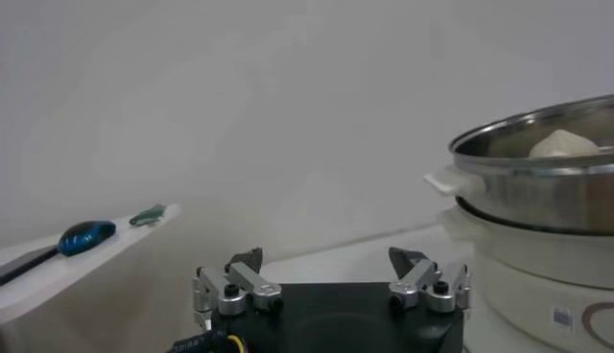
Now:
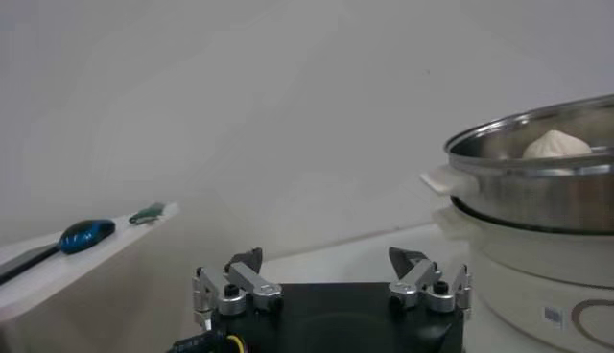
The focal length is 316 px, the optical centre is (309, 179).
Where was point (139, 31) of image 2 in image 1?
[140, 31]
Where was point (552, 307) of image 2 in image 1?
[561, 310]
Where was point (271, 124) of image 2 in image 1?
[273, 124]
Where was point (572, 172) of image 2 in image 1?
[580, 171]
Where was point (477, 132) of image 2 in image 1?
[483, 132]
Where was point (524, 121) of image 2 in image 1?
[530, 120]
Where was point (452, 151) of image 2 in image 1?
[457, 150]
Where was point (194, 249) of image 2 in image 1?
[195, 251]
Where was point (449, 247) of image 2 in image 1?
[453, 249]
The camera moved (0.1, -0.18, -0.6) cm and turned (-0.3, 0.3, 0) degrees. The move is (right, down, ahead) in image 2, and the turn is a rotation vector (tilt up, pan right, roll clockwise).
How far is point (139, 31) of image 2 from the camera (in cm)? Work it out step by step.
Same point in image 1: (140, 31)
Lens distortion: small
Without the rotation = (140, 31) rotated by (0.3, -0.3, 0) degrees = (137, 29)
Shift in x = 137 - 139 = -2 px, too small to triangulate
Depth by eye: about 63.6 cm
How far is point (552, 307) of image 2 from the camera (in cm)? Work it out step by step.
Same point in image 1: (561, 310)
Lens distortion: small
Without the rotation = (561, 310) rotated by (0.3, -0.3, 0) degrees = (558, 308)
Shift in x = 558 - 552 = 6 px, too small to triangulate
Depth by eye: about 31.6 cm
